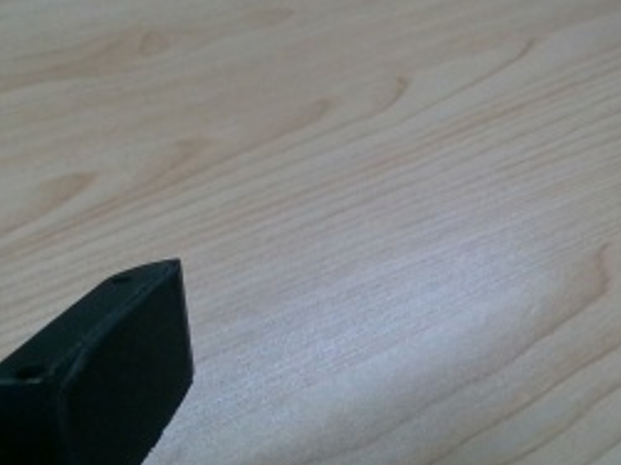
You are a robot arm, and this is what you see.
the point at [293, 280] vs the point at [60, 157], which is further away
point at [60, 157]
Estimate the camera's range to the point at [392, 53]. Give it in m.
0.217
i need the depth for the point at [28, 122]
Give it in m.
0.192
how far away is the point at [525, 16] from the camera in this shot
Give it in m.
0.234
